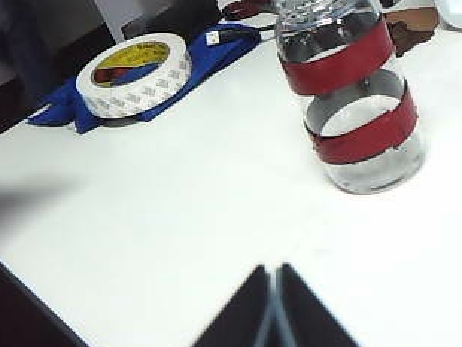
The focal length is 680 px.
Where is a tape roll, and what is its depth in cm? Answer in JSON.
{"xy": [105, 90], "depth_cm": 65.3}
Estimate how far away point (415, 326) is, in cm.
30.8
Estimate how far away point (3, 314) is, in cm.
191.7
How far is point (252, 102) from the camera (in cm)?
58.5
